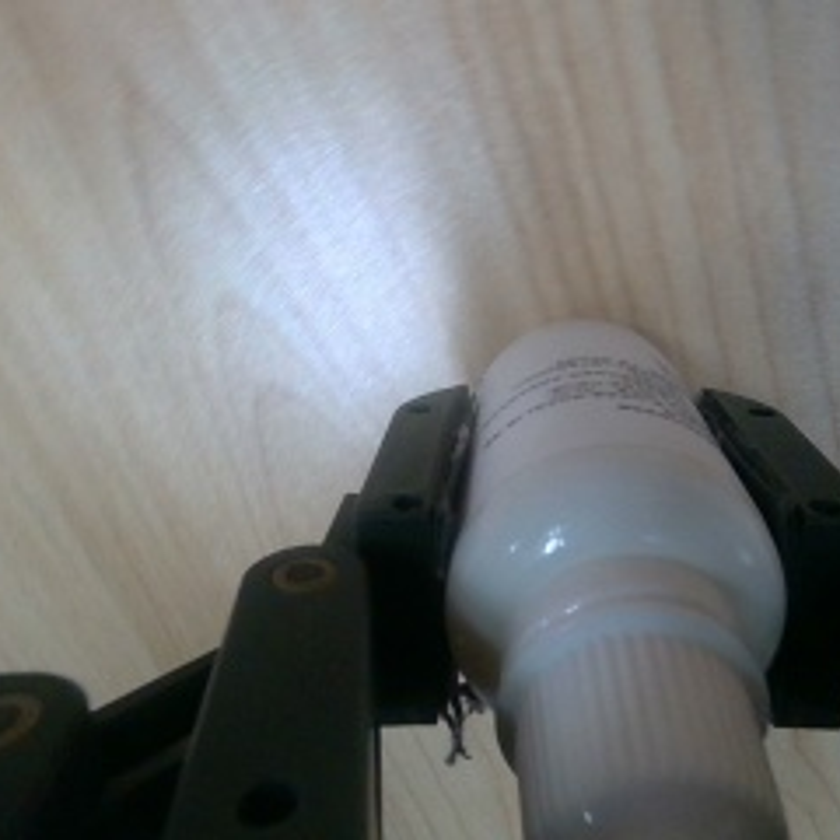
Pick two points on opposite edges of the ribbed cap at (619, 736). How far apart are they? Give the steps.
Physical size ≈ 1.9 cm
Endpoints: (516, 736), (761, 736)
Size in pixels = 761 - 516 = 245 px
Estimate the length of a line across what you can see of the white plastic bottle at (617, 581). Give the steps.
Physical size ≈ 3.1 cm
Endpoints: (449, 581), (782, 581)
Size in pixels = 782 - 449 = 333 px
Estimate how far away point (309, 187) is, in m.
0.110
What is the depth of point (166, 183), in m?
0.111
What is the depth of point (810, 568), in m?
0.074
